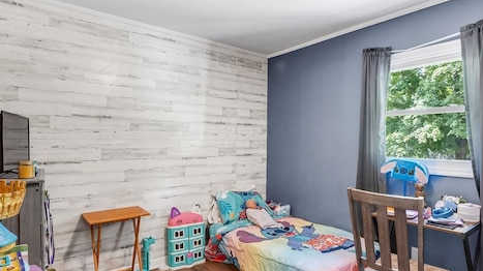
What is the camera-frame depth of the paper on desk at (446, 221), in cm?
230.7
